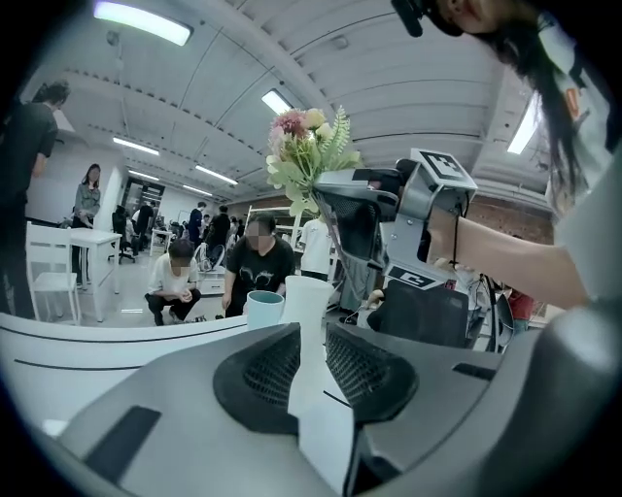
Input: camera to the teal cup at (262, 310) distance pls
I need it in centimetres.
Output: 27.5 centimetres.
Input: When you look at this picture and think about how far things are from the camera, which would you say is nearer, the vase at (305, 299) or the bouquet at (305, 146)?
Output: The vase.
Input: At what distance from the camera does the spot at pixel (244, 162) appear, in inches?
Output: 126.0 inches.
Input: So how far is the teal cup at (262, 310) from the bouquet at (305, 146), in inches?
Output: 11.8 inches.
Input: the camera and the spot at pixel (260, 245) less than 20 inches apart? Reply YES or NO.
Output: NO.
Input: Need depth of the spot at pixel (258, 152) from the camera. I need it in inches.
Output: 108.5 inches.
